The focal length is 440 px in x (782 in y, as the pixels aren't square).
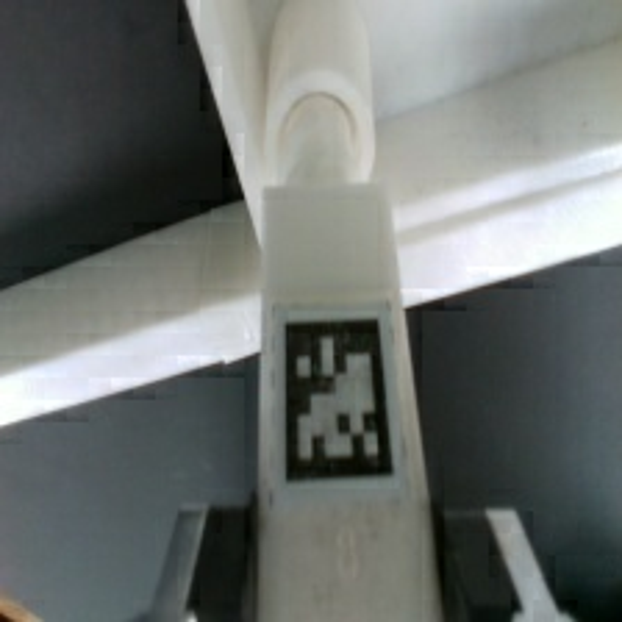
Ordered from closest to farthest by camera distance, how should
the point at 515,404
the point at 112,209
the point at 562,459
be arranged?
the point at 112,209
the point at 515,404
the point at 562,459

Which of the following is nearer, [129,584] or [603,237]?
[603,237]

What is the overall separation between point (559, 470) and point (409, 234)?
21.7 cm

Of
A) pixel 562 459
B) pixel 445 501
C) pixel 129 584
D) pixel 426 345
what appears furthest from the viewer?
pixel 129 584

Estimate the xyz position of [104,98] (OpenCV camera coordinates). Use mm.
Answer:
(-77, -43, 161)

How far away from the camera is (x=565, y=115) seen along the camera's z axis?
139mm

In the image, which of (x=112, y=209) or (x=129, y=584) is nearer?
(x=112, y=209)

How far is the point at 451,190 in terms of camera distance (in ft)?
0.463

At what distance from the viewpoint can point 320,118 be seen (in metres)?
0.111

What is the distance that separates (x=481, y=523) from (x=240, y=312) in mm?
111

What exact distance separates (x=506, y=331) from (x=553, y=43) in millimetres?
100

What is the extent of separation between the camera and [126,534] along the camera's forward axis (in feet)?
1.181

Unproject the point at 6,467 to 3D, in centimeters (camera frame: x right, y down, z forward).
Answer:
(-21.4, 6.3, 30.5)

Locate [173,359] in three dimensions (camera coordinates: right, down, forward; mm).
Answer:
(-59, 12, 181)

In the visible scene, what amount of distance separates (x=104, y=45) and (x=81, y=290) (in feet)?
0.230

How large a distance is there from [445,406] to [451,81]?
13.7 cm

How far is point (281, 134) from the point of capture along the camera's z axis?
12.5 centimetres

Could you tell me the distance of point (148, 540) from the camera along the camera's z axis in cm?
36.4

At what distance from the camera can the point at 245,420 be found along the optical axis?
0.892 ft

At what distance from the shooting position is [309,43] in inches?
5.01

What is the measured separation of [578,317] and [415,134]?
123 millimetres

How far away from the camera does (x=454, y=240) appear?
15.0cm
